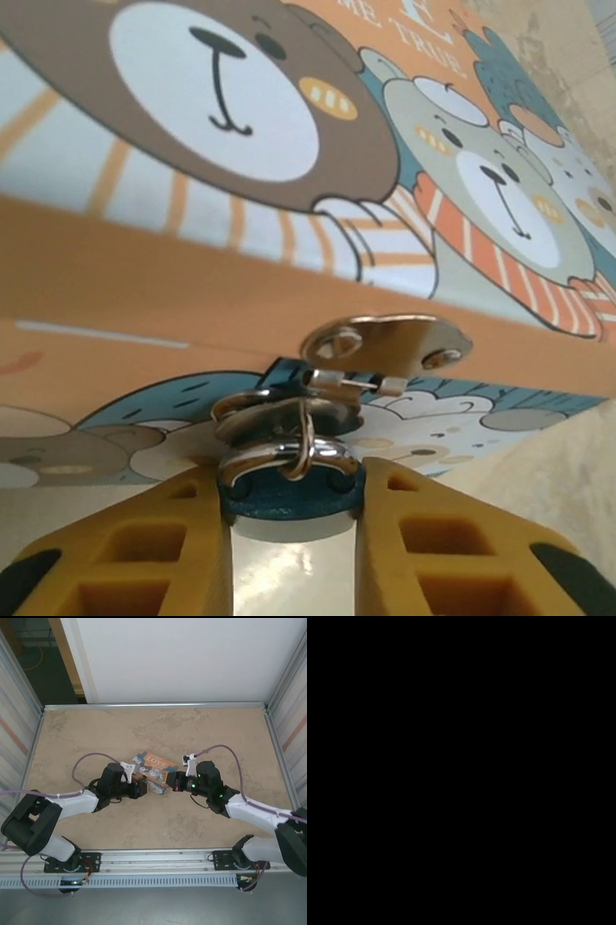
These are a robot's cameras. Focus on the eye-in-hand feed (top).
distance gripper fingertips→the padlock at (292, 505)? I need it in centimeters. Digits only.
1.6
